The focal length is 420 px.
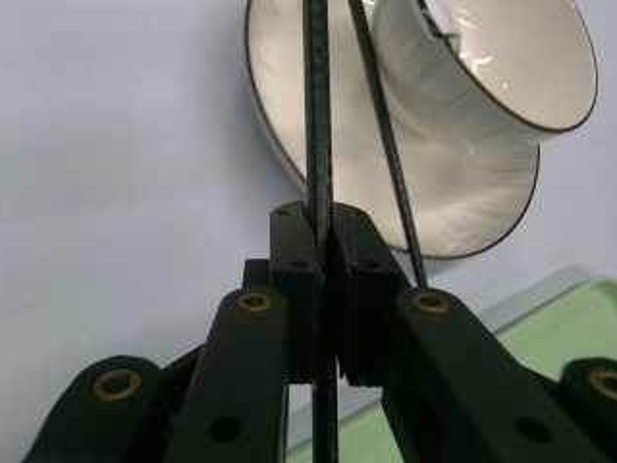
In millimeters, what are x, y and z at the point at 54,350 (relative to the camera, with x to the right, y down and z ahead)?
(-90, 42, 140)

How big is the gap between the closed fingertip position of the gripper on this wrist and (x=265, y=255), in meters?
0.077

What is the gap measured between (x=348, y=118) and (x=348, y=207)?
12.8 centimetres

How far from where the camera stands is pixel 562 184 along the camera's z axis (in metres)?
0.307

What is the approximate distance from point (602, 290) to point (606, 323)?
21 millimetres

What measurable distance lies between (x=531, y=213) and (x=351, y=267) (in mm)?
245

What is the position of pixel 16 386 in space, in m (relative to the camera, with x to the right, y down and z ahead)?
(-0.099, 0.053, 0.132)

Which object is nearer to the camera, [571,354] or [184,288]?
[184,288]

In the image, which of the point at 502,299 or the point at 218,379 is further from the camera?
the point at 502,299

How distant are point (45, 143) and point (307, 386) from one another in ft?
0.483

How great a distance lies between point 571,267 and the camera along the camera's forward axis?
28.9cm

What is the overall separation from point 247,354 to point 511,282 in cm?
23.7

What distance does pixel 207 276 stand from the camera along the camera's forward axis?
0.173 meters

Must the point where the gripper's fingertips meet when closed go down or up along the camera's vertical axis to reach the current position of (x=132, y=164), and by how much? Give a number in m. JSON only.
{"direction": "up", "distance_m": 0.035}

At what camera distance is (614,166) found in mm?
344

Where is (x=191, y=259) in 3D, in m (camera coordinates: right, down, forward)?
(-0.049, 0.012, 0.172)

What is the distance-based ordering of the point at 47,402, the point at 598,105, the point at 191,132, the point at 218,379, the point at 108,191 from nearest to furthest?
the point at 218,379 < the point at 47,402 < the point at 108,191 < the point at 191,132 < the point at 598,105

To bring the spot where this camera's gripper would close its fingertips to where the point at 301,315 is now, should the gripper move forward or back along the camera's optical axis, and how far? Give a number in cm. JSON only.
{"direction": "back", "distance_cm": 3.3}

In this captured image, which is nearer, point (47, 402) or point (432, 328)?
point (432, 328)

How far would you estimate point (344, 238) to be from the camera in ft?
0.297

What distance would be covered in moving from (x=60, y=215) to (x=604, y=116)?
0.398 m

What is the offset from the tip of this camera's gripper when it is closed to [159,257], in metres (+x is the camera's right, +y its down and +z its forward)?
(-0.062, 0.004, 0.053)

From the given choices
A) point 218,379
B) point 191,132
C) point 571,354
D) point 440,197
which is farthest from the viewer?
point 571,354

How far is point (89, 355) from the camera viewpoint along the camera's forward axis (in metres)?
0.145

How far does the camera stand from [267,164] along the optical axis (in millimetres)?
199

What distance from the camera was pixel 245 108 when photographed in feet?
0.662

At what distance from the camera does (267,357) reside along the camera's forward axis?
0.060 m
